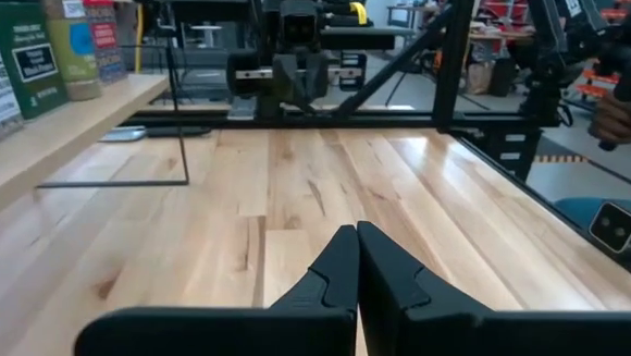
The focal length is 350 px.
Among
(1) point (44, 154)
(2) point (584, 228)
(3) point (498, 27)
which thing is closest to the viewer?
(1) point (44, 154)

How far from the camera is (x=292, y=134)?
0.700 m

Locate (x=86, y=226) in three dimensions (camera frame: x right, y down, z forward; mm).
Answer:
(-258, 55, 401)

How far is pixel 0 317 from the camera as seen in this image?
28.9 centimetres

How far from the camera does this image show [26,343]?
0.268 metres

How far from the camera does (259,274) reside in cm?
34.0

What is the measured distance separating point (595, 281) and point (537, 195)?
0.175 meters

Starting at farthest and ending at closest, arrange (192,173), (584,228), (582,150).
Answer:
(582,150), (192,173), (584,228)

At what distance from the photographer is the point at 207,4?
103.6cm

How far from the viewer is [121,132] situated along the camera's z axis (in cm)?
67.3

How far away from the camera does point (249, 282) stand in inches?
13.00

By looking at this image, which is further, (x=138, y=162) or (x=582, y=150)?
(x=582, y=150)

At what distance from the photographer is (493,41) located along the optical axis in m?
4.839

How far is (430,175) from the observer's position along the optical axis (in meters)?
0.544

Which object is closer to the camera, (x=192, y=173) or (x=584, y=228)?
(x=584, y=228)

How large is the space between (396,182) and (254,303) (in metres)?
0.294

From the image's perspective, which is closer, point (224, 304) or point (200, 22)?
point (224, 304)

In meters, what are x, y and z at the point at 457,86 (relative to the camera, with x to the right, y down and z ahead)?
(0.297, -0.191, 0.726)

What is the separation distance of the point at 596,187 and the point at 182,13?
2.932 metres

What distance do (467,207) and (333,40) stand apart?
0.926 meters

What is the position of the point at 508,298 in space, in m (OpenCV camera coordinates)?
(0.178, 0.111, 0.316)

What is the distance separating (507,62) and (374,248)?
17.352 ft

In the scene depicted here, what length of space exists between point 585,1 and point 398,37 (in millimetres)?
716
